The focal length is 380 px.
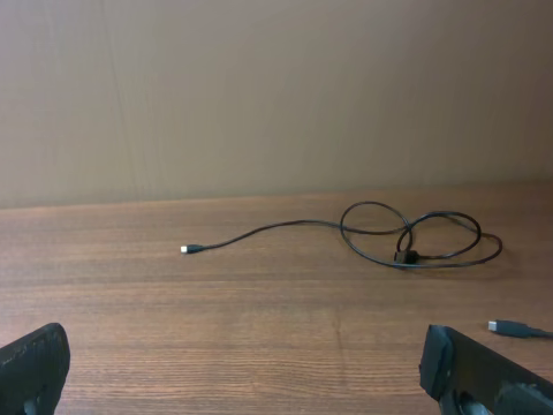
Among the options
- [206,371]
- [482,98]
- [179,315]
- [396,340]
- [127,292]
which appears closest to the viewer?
[206,371]

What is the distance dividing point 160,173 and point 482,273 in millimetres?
481

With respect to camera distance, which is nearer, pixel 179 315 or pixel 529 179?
pixel 179 315

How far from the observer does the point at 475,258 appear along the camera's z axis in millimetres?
445

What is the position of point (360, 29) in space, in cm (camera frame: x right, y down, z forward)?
(11.7, -25.2, 53.5)

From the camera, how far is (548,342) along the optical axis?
33.1 centimetres

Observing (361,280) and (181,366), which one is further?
(361,280)

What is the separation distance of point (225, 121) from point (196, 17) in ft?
0.50

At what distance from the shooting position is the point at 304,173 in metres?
0.63

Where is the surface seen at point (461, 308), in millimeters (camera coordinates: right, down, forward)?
(178, 98, 372)

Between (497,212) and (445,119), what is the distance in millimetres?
160

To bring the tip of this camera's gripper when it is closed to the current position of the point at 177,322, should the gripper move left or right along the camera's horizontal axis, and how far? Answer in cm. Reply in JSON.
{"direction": "left", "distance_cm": 9.1}

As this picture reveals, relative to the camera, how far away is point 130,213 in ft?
1.92

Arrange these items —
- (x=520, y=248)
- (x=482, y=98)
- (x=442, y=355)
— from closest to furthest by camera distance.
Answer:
(x=442, y=355) → (x=520, y=248) → (x=482, y=98)

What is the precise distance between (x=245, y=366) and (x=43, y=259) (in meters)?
0.33

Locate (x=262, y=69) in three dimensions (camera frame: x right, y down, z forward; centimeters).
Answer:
(-2.2, -20.4, 55.3)

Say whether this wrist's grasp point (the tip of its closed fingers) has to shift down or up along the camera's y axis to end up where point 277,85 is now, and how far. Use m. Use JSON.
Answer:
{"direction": "up", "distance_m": 0.218}

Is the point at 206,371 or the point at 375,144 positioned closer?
the point at 206,371

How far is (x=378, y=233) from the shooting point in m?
0.50

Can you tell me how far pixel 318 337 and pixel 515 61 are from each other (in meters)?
0.50

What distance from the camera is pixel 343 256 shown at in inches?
18.03

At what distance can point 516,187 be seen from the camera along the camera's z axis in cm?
61.6

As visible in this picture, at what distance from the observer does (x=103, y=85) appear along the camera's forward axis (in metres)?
0.55

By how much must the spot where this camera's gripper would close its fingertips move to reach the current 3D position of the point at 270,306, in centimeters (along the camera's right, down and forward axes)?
(0.0, 6.6, 28.8)

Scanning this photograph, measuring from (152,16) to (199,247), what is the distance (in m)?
0.33

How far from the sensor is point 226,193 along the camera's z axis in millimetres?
638

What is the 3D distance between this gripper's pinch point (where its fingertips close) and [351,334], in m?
0.27
